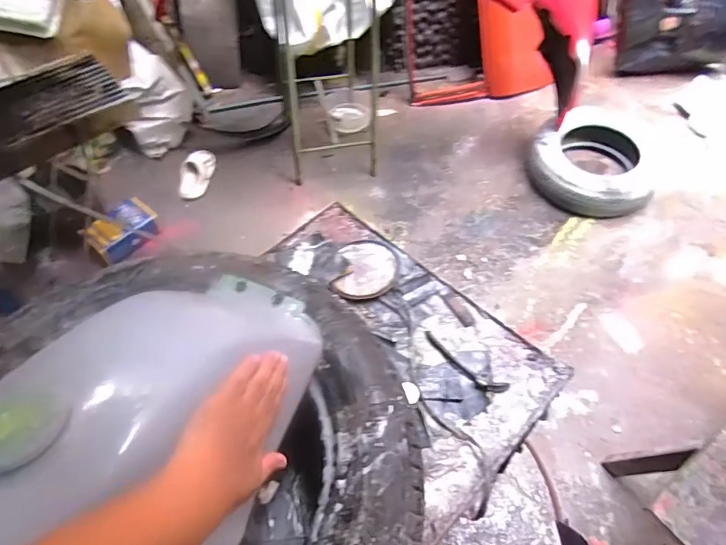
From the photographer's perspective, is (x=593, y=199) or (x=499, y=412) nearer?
(x=499, y=412)

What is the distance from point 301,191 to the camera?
2100 mm

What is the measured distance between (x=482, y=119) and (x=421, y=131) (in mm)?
305

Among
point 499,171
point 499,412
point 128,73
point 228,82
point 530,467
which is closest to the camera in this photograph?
point 499,412

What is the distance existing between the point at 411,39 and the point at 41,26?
63.50 inches

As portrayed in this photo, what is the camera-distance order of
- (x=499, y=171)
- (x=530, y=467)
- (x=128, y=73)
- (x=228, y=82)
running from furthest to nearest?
(x=228, y=82) > (x=499, y=171) > (x=128, y=73) > (x=530, y=467)

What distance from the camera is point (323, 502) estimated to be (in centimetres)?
55.8

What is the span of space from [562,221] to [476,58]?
41.94 inches

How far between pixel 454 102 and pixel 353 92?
1.744 feet

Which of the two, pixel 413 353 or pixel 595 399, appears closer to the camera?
pixel 413 353

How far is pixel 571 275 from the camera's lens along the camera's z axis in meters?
1.875

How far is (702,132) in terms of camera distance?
7.529 feet

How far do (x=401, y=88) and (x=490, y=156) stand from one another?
592 millimetres

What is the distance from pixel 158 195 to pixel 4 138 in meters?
1.022

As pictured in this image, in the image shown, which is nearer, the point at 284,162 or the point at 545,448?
the point at 545,448

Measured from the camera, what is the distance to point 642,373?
1.595 meters

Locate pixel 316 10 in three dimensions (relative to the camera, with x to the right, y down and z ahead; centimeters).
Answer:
(-21.1, -118.4, 215.1)

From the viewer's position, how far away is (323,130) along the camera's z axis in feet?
7.846

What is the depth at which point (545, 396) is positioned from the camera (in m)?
0.819

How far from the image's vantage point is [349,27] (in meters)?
2.149

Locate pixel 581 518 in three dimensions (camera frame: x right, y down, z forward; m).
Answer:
(0.610, 0.686, 1.326)

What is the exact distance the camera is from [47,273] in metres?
1.861

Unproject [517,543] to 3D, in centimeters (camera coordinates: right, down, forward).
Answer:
(42.2, 73.8, 129.7)
